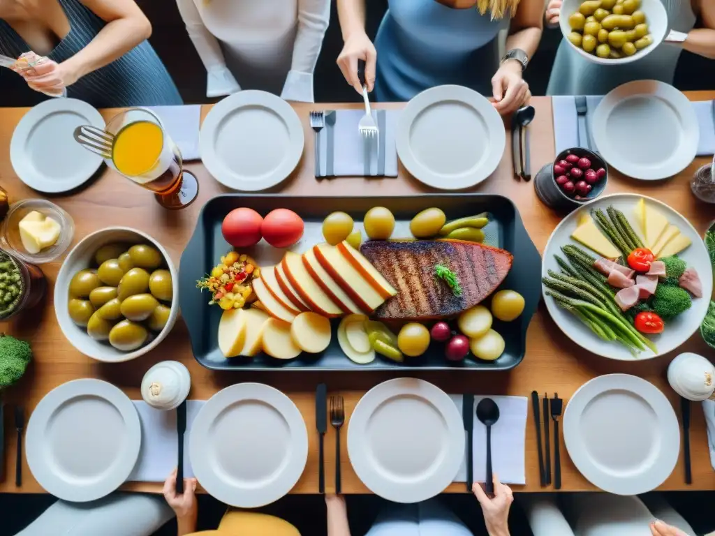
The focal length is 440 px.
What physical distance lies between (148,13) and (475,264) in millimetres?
2322

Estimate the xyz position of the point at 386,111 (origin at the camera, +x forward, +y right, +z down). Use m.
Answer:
(1.43, 0.09, -0.51)

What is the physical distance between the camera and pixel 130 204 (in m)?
1.39

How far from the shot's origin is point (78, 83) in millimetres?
1488

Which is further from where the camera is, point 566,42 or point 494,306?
point 566,42

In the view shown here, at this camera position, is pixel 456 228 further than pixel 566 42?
No

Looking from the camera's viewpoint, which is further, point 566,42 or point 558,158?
point 566,42

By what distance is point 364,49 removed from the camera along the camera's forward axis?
1.42 meters

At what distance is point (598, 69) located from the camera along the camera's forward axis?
4.97 feet

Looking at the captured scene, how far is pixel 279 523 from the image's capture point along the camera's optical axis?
1.39 m

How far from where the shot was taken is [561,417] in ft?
4.23

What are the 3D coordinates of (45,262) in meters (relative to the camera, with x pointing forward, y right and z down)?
(1.30, -0.92, -0.02)

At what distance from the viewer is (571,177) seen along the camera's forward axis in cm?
126

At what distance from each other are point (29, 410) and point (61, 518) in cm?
33

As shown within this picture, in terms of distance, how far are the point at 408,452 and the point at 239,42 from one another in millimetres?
1446

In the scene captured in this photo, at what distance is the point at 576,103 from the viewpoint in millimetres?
1405

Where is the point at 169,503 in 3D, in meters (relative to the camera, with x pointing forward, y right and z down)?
(1.27, -0.54, 0.68)

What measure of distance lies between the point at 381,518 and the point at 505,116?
4.70ft

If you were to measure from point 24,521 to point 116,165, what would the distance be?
174cm

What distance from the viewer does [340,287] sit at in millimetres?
1260

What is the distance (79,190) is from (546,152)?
4.87 feet
